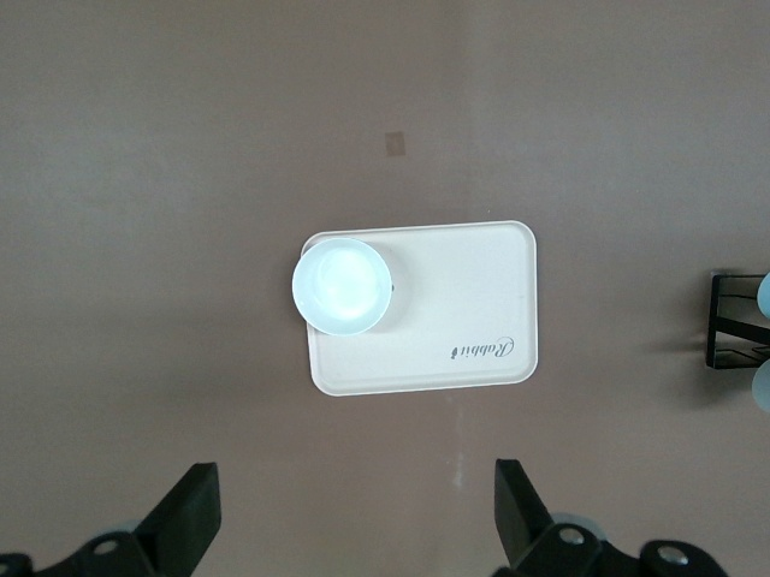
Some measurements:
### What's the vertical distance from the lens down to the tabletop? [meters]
0.610 meters.

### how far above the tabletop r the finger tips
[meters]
0.455 meters.

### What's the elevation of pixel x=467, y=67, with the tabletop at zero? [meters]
0.000 meters.

